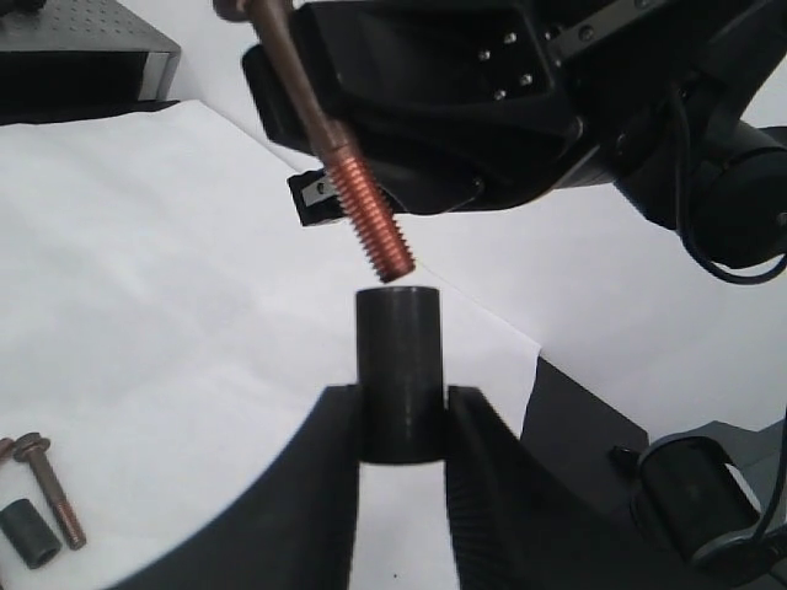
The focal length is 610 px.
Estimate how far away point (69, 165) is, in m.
0.611
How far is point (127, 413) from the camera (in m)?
0.426
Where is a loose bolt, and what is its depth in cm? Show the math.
Location: (49, 483)
Endpoints: (23, 435), (80, 547)
Size in pixels = √((80 − 23)² + (547 − 435)²) = 126 px
Real size ≈ 7.6 cm
Distance from the camera = focal length × real size ÷ size in pixels = 610 × 7.6 ÷ 126 = 36.8 cm
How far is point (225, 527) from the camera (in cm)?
7.1
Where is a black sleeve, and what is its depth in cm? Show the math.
Location: (400, 370)
Endpoints: (397, 286), (403, 463)
Size in pixels = √((403 − 397)² + (463 − 286)²) = 177 px
Real size ≈ 3.4 cm
Distance from the camera = focal length × real size ÷ size in pixels = 610 × 3.4 ÷ 177 = 11.7 cm
